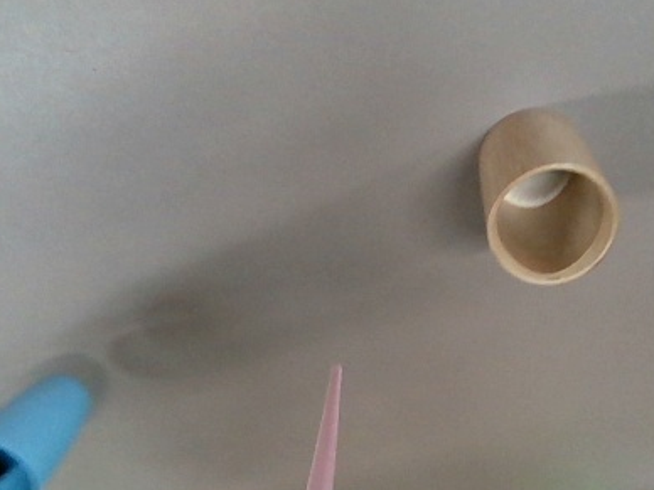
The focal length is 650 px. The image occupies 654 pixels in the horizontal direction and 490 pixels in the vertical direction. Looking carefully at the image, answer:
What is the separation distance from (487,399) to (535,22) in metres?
0.348

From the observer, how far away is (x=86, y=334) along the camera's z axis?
0.662 metres

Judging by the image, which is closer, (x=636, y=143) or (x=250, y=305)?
(x=636, y=143)

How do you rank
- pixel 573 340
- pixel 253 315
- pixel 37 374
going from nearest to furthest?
pixel 573 340 → pixel 253 315 → pixel 37 374

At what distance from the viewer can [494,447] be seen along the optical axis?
0.652m

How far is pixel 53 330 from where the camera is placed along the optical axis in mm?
666

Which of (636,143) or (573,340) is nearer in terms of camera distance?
(636,143)

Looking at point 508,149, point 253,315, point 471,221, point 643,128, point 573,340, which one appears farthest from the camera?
point 253,315

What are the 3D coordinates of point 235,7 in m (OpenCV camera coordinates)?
(-0.067, -0.174, 0.494)

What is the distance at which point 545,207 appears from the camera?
1.651 ft

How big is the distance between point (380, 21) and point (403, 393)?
0.347 m

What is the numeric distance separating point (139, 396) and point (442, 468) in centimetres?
33.3

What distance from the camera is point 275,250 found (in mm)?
584

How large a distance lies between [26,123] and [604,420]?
0.592m

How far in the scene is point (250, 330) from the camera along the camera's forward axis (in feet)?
2.064

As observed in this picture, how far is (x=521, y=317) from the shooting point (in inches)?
22.68

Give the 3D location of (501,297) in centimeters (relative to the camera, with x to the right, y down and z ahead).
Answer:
(15.5, 4.7, 57.0)

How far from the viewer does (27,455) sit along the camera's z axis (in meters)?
0.539

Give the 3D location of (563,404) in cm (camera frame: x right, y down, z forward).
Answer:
(23.0, 15.5, 61.4)

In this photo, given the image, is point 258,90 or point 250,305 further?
point 250,305

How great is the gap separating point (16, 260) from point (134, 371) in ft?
0.517

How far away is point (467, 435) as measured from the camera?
65.0cm

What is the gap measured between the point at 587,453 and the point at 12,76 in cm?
63.1
